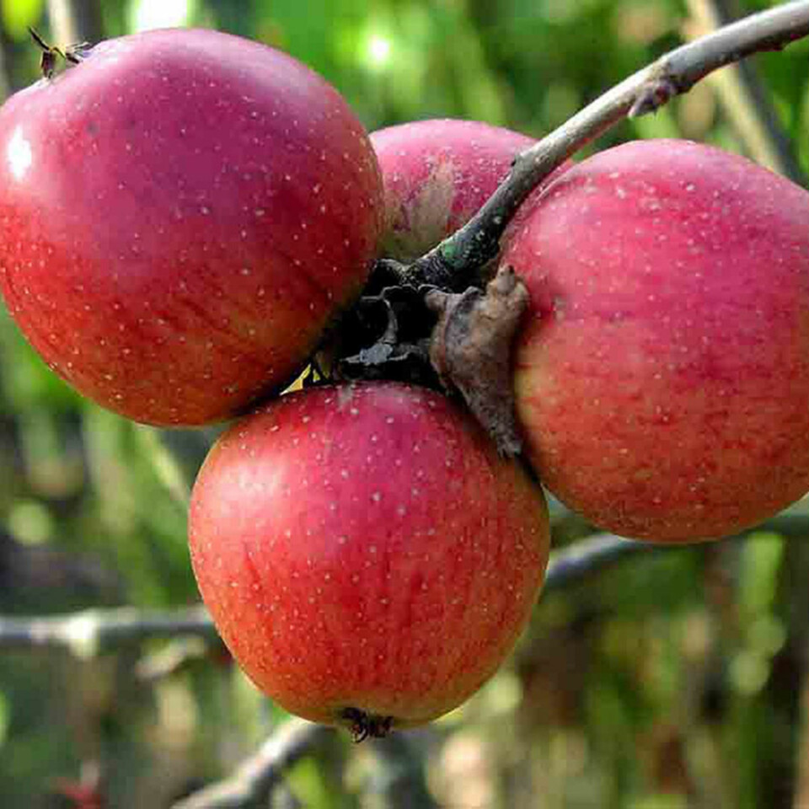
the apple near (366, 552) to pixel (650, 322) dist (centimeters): 6.3
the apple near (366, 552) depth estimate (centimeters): 38.7
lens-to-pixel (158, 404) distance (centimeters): 40.1
